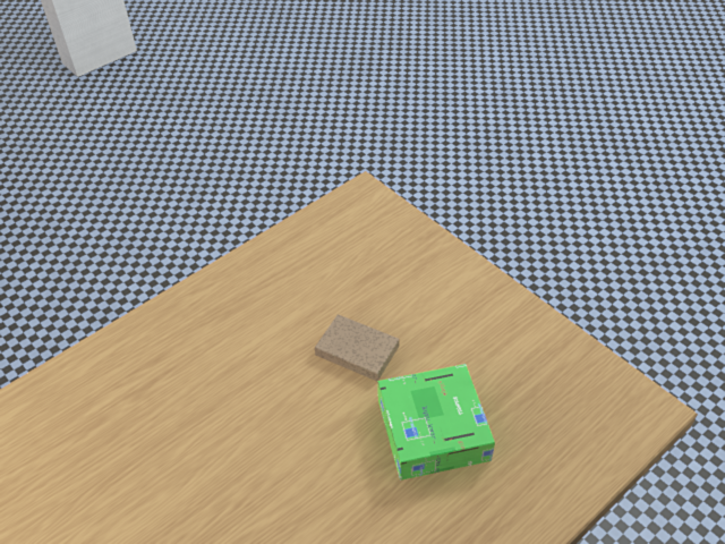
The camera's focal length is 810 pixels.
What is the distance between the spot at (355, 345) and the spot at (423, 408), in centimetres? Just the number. 11.7
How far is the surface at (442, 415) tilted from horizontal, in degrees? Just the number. 0
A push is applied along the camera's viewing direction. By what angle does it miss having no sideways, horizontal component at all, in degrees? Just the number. 42
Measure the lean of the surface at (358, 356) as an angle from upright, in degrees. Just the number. 90
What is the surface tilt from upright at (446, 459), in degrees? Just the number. 0
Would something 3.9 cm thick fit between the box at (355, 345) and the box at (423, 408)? no
